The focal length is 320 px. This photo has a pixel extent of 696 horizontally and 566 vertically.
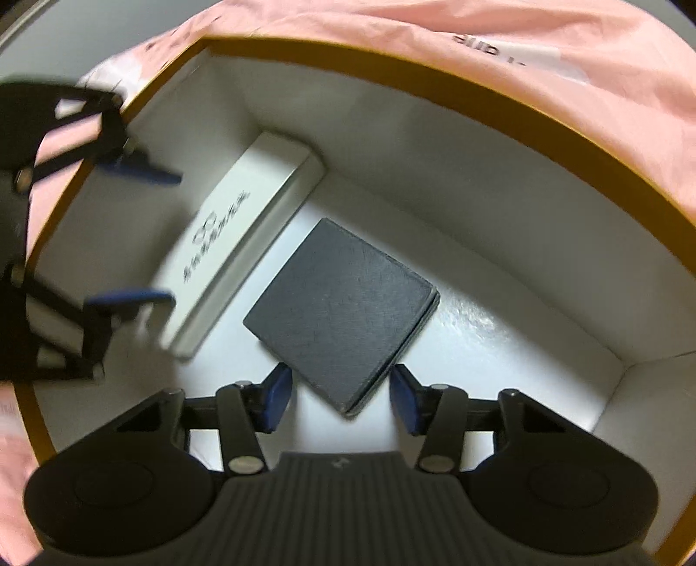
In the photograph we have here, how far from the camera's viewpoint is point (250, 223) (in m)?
0.180

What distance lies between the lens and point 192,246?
190mm

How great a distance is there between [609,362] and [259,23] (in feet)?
1.611

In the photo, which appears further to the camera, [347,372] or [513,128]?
[347,372]

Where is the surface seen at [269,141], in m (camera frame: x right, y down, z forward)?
(-0.049, -0.102, 0.194)

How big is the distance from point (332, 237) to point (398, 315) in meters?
0.050

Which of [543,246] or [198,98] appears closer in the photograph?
[543,246]

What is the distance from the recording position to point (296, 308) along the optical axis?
0.489ft

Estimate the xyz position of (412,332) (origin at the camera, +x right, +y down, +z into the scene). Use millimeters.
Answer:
(29, 16, 136)

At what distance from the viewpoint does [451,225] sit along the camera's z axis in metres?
0.162

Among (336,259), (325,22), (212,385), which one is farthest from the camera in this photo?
(325,22)

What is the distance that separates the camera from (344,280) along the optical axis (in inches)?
5.76

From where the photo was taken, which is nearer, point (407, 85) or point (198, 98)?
point (407, 85)

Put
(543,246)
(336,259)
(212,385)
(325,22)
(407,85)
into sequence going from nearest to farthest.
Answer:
(407,85) → (543,246) → (336,259) → (212,385) → (325,22)

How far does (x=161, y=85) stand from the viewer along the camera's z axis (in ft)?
0.422

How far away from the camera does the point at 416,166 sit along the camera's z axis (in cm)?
13.5

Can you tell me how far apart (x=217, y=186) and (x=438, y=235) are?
0.145m

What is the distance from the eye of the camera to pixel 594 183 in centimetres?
6.9

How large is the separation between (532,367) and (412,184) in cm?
11.4

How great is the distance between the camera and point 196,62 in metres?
0.134

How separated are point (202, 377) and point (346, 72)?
0.622 ft

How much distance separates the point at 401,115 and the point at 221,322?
16.1 cm

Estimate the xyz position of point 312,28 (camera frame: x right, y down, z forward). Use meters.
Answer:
(-0.029, -0.249, 0.228)
